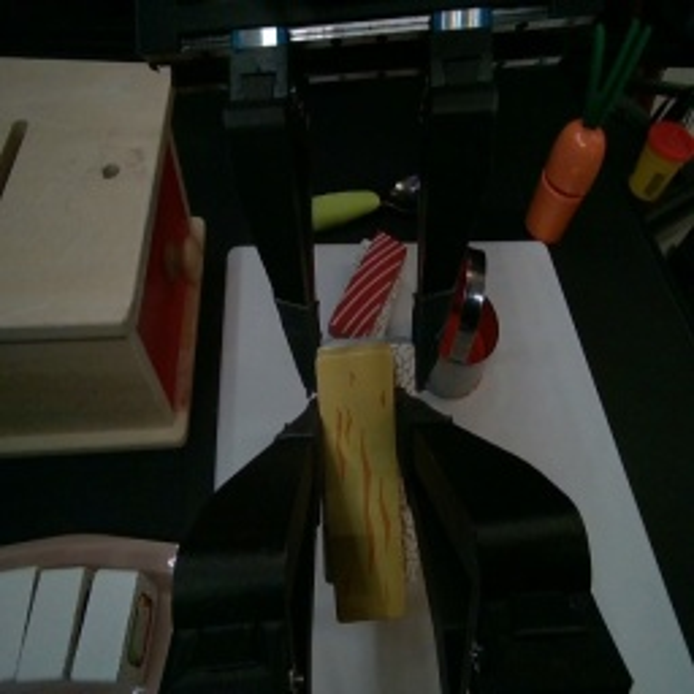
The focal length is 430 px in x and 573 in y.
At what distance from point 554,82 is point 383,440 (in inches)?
19.82

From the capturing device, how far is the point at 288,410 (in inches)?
11.82

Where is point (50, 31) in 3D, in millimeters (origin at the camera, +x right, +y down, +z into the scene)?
(-347, -279, 491)

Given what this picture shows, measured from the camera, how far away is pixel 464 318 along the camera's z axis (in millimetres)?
265

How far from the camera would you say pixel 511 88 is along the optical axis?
487 mm

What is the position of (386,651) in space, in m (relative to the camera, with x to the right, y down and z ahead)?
(0.022, 0.131, 0.245)

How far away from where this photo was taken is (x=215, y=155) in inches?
15.80

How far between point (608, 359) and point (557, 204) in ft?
0.352

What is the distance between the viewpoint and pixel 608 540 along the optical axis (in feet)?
0.921

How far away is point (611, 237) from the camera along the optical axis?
0.397 meters

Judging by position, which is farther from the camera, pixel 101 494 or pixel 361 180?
pixel 361 180

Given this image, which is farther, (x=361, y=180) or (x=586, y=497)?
(x=361, y=180)

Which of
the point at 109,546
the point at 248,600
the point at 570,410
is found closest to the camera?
the point at 248,600

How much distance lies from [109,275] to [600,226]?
41.1cm

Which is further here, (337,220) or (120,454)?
(337,220)

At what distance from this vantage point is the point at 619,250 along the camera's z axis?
0.390m

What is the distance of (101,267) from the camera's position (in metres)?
0.211

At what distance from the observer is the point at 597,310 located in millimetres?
360

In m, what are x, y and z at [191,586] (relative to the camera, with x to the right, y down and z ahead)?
(-0.026, 0.029, 0.069)

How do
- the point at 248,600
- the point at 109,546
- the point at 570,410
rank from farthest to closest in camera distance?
the point at 570,410, the point at 109,546, the point at 248,600

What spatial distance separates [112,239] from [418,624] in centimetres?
23.5

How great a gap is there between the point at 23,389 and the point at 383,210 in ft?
0.948

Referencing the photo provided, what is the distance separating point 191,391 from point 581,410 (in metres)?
0.286
